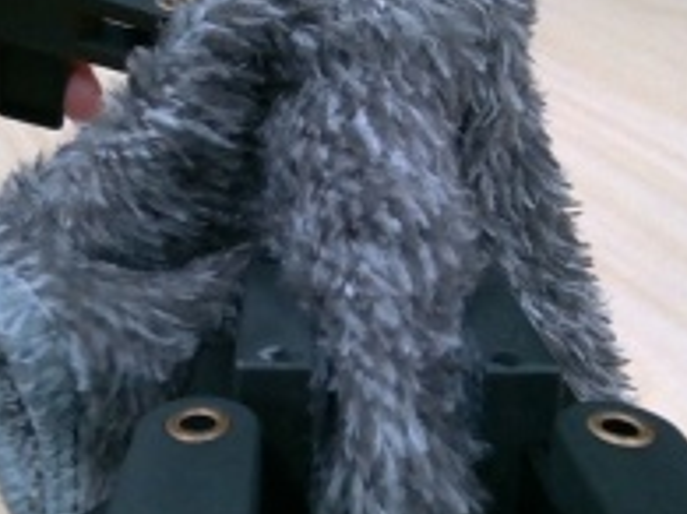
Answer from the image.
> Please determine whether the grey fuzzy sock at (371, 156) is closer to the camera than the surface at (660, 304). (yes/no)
Yes
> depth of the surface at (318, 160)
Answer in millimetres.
Around 87 mm.
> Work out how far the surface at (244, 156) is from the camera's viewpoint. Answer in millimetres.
It's 97 mm away.
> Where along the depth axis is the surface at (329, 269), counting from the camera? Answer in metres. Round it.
0.08 m, roughly.
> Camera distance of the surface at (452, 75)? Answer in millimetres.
Around 92 mm.
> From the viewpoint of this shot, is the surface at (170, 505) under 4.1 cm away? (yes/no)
No
